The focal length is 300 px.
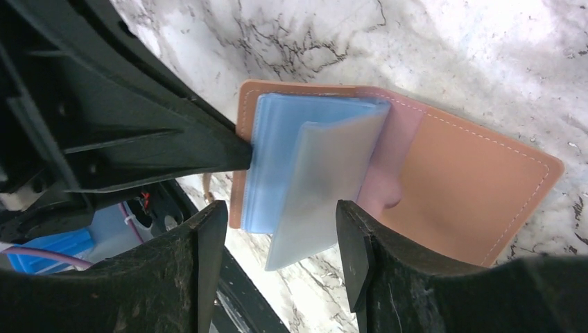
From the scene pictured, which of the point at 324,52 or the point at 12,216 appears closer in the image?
the point at 324,52

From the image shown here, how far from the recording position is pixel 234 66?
228 mm

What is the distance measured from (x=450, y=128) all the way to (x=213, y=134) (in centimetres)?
11.5

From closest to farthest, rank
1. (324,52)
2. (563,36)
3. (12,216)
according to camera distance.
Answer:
(563,36) < (324,52) < (12,216)

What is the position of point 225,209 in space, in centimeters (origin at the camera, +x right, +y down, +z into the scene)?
(-3.3, 1.9, 13.8)

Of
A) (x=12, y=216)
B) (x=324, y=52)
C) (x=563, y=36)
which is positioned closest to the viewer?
(x=563, y=36)

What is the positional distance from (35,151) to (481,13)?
0.668 feet

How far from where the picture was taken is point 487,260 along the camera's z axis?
153 millimetres

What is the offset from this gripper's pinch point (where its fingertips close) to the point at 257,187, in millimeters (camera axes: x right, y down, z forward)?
(-13, -8, 9)

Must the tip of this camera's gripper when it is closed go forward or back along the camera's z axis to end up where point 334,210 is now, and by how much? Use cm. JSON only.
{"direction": "forward", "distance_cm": 2.9}

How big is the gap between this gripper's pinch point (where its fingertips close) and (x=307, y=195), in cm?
1.4

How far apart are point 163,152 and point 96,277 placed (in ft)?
0.326

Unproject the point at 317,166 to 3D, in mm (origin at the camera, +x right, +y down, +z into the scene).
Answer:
(11, -1, 147)

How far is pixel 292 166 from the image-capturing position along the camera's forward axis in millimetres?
141

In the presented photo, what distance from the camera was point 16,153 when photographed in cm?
12.6

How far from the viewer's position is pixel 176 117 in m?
0.134

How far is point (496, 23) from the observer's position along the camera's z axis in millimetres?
126

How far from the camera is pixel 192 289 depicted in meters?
0.096

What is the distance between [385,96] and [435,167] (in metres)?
0.046

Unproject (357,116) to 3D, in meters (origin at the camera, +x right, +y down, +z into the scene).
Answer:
(0.030, -0.026, 0.149)

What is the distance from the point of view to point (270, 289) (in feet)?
0.929

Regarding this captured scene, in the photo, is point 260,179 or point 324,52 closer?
point 260,179

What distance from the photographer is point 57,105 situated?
0.121 m

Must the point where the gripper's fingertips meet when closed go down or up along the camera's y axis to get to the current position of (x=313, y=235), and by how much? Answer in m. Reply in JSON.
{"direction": "down", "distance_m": 0.021}

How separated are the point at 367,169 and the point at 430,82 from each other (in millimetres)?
59

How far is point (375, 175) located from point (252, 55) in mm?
120
